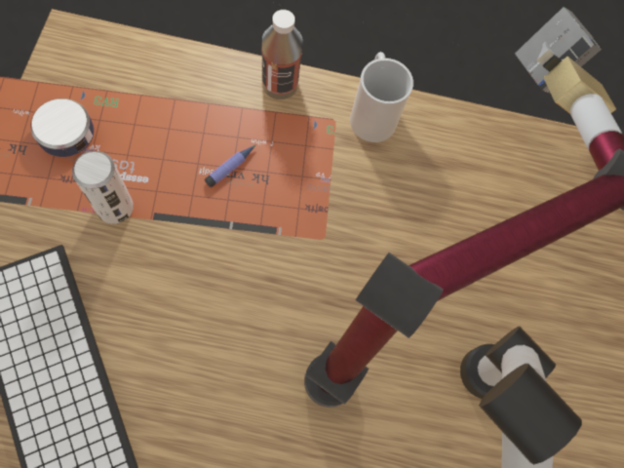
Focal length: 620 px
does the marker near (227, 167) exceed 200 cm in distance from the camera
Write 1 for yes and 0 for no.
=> 0
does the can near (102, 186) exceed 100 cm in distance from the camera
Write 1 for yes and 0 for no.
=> 0
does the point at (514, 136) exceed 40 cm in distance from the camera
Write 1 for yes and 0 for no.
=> 1
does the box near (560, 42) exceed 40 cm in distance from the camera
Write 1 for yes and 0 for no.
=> 1
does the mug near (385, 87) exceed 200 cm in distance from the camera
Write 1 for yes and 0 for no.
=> 0
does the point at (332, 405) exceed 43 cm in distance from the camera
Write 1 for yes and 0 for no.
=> 1
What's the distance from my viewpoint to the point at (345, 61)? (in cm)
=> 202.9 cm
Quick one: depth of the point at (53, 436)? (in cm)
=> 78.3 cm
